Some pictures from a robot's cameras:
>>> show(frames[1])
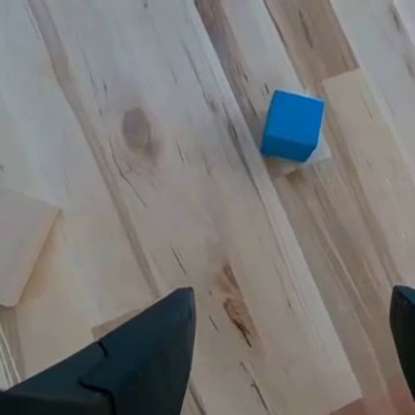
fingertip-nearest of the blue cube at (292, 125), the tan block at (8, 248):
The blue cube
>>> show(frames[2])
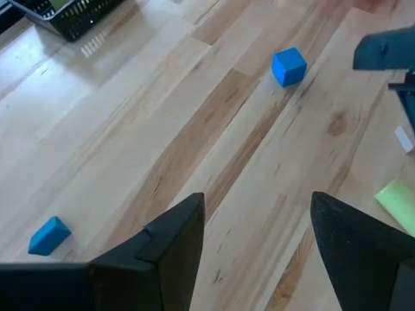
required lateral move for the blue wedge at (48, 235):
Left
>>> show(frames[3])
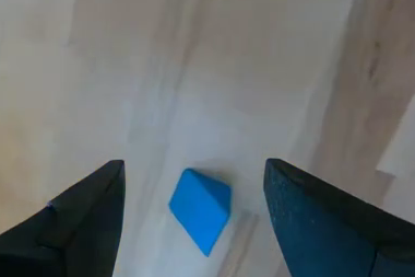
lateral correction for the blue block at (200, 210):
8 mm right
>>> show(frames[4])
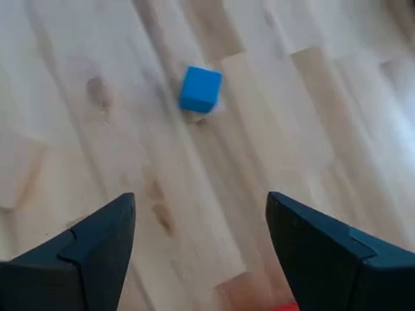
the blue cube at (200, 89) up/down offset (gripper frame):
25 mm up
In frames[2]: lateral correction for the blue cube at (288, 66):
51 mm right
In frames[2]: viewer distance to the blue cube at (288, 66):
332 mm
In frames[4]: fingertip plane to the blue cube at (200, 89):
152 mm
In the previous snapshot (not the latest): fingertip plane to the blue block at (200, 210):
68 mm
